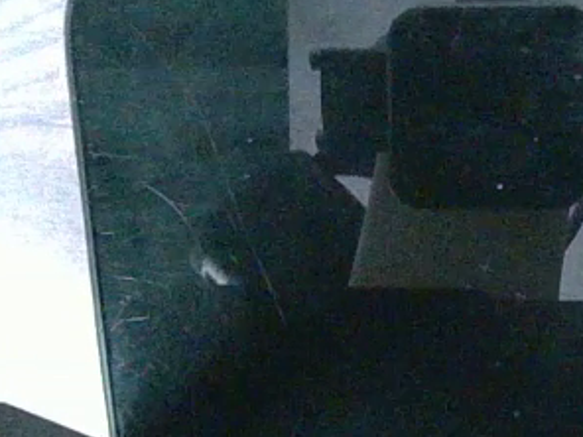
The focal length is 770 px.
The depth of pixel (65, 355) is 11 in.
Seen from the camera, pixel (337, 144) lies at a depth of 3 in.
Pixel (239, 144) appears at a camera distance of 3 in.
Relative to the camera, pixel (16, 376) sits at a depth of 13 in.
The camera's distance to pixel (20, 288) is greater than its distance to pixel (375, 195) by 9 in.
